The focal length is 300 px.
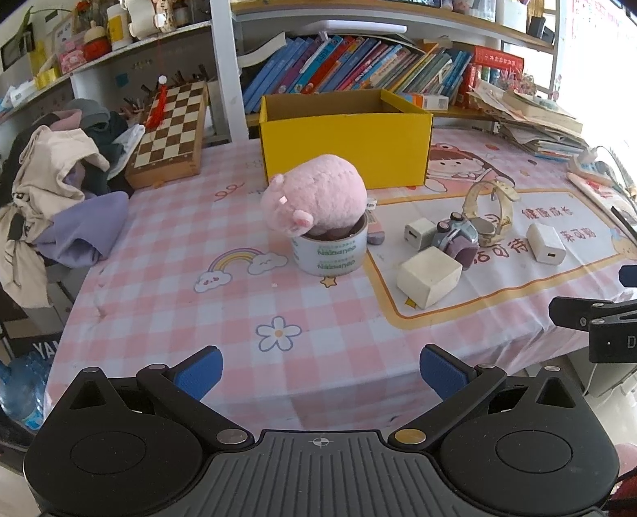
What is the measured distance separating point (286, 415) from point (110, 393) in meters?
0.19

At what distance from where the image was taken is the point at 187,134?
0.51m

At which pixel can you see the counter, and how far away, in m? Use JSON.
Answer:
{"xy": [167, 286], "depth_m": 0.312}

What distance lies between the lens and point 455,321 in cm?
25.8

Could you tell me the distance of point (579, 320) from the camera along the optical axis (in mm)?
124

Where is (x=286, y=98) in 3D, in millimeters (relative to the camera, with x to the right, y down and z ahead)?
(-61, -305, 520)

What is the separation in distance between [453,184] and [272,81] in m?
0.50

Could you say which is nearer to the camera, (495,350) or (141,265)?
(495,350)

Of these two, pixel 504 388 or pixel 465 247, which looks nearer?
pixel 504 388

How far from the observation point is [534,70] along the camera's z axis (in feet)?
2.16

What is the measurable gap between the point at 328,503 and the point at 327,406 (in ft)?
0.68

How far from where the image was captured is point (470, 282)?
0.960 ft

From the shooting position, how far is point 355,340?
25.1 cm

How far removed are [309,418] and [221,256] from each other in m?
0.21

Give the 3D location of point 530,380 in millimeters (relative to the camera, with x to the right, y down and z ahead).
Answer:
(69, 39, 75)

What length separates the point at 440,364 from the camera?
11.2 cm

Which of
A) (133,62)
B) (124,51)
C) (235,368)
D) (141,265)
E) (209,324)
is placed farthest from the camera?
(133,62)

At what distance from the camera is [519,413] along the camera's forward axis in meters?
0.06

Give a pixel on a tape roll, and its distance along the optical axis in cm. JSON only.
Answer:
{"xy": [330, 254], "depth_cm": 29.1}
